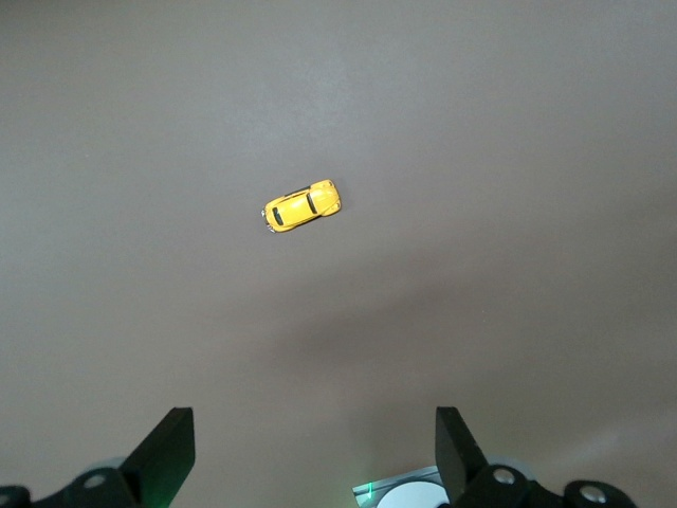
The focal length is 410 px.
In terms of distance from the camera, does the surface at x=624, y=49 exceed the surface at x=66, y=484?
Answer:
no
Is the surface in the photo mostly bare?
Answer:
Yes, most of the surface is bare.
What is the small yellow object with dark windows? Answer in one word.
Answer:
Car
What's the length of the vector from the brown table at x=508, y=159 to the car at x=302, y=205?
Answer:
around 11.7 inches
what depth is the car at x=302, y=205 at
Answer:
around 21.9 inches
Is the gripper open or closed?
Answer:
The gripper is open.
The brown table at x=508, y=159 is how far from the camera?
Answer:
around 22.6 inches
